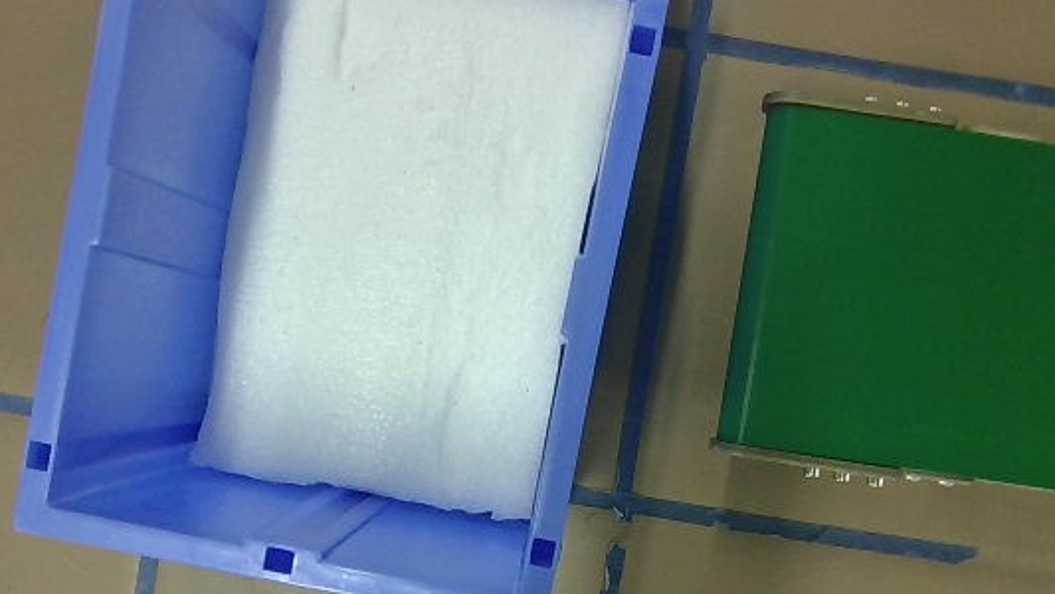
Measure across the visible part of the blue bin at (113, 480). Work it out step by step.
Physical span ~ 19.9 cm
Opposite edges: (75, 174), (610, 275)
Span in pixels = sqrt((610 - 75)**2 + (275 - 174)**2) = 544 px
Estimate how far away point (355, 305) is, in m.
0.441
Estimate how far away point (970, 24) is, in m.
0.462
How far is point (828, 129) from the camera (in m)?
0.396
